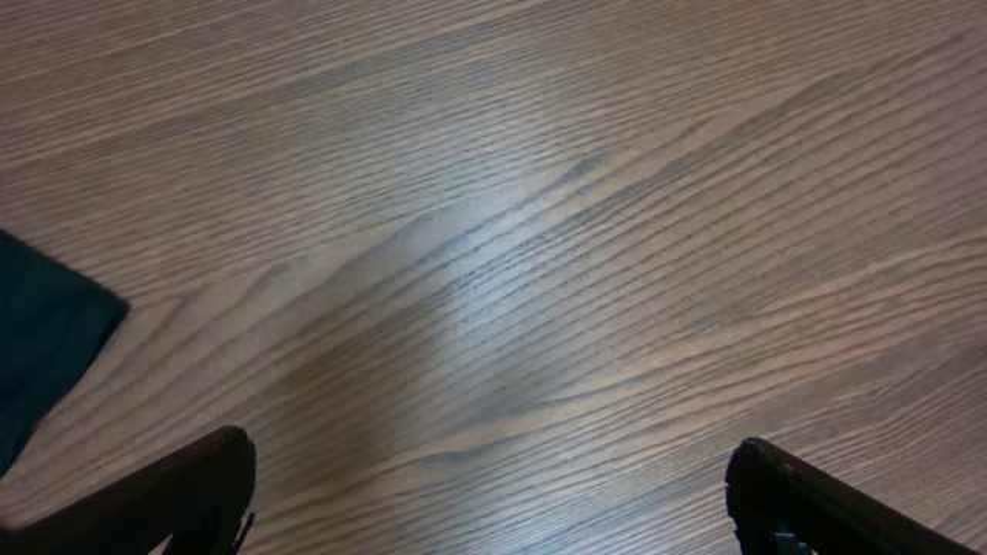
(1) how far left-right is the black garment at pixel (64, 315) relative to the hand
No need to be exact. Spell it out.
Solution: left two hundred seventeen millimetres
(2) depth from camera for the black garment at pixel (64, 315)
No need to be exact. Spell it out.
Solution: two hundred forty-nine millimetres
